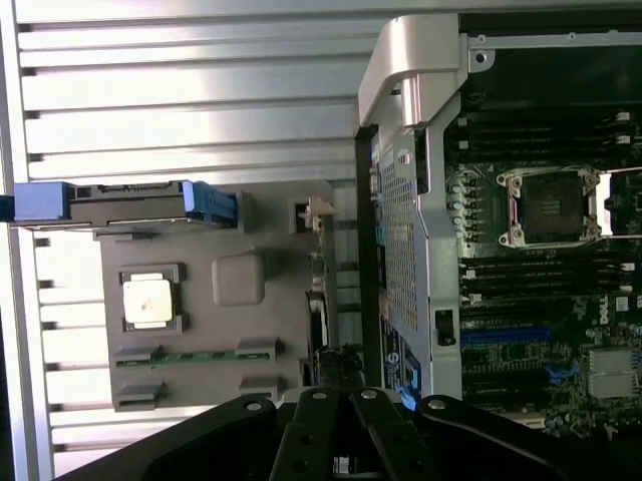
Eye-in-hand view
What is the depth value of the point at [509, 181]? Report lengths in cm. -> 36.0cm
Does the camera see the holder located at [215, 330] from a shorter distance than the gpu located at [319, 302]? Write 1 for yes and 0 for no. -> 0
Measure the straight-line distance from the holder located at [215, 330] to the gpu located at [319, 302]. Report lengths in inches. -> 5.0in
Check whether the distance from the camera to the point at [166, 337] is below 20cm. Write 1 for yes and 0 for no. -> 0
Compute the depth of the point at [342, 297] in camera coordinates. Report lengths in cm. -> 37.9cm
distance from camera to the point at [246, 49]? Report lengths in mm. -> 371mm
